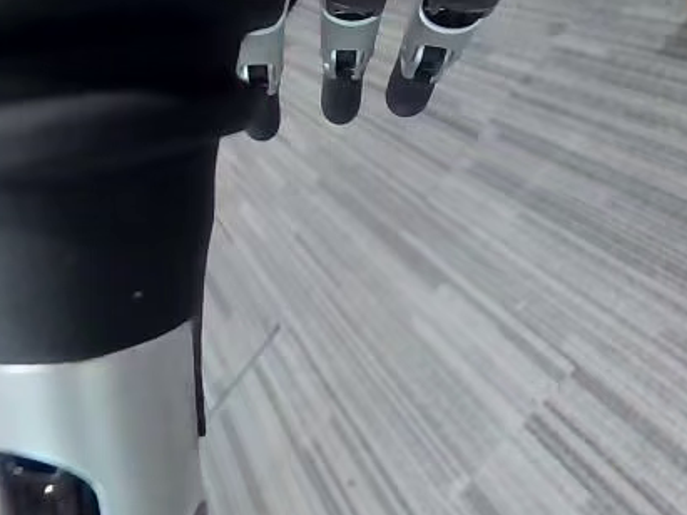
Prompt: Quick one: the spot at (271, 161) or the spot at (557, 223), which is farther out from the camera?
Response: the spot at (271, 161)

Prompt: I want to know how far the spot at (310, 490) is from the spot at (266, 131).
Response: 778 mm

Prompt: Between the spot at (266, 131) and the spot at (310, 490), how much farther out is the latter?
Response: 655 mm

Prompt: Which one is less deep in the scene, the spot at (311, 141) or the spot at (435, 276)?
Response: the spot at (435, 276)

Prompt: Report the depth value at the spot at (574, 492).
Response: 615 mm

